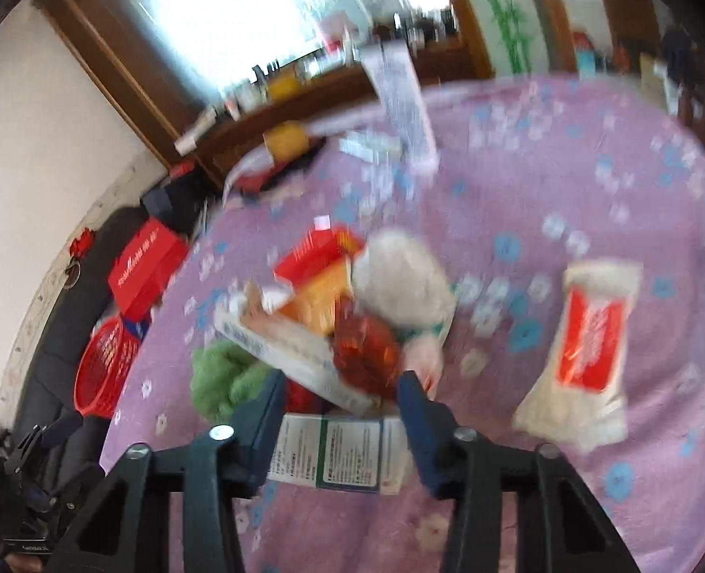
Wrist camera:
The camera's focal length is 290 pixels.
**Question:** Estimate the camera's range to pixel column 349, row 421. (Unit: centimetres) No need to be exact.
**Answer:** 12

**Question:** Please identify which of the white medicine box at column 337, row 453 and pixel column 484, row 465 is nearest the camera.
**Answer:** pixel column 484, row 465

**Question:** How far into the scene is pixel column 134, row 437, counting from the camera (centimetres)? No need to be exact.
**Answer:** 27

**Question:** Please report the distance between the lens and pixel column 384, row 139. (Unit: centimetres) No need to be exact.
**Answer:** 42

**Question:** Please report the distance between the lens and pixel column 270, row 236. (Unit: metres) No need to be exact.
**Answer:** 0.39

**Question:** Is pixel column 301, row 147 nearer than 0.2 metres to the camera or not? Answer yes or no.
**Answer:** No

